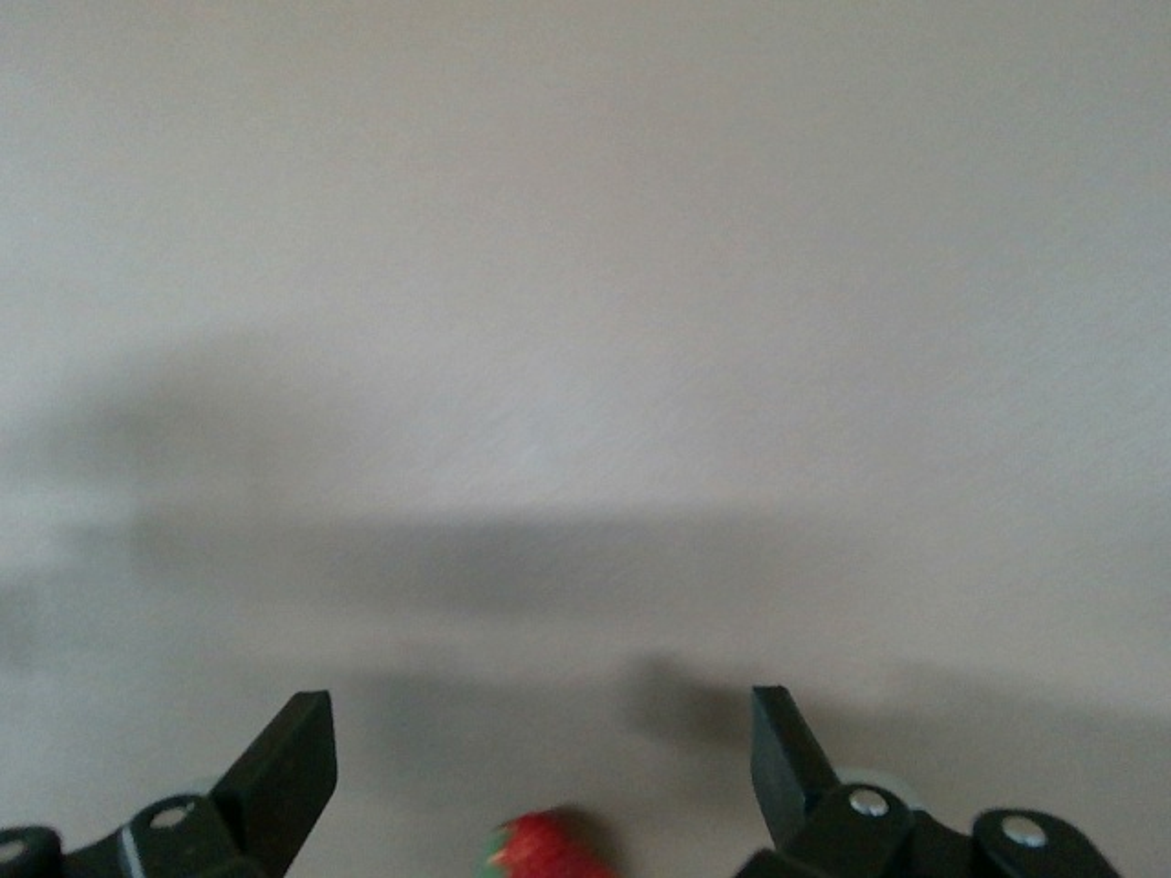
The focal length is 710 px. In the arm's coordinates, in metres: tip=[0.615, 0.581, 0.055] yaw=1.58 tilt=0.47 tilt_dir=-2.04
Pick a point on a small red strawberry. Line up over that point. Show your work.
Small red strawberry: at (535, 845)
Going straight down, the gripper lands at: (633, 651)
Offset right in the image ≈ -0.031 m
Offset up in the image ≈ -0.060 m
Image right, in the arm's axes = (cos(yaw), sin(yaw)) = (cos(1.58), sin(1.58)) = (-0.009, 1.000)
Image up, in the arm's axes = (-sin(yaw), cos(yaw)) = (-1.000, -0.009)
Move = offset right × image right + offset up × image up = -0.031 × (-0.009, 1.000) + (-0.060) × (-1.000, -0.009) = (0.060, -0.030) m
Target = tip + move = (0.615, 0.581) + (0.060, -0.030) = (0.675, 0.551) m
Distance to move = √(0.060² + (-0.030)²) = 0.067 m
Lined up already (within 0.02 m)? 0.067 ≥ 0.02, so no
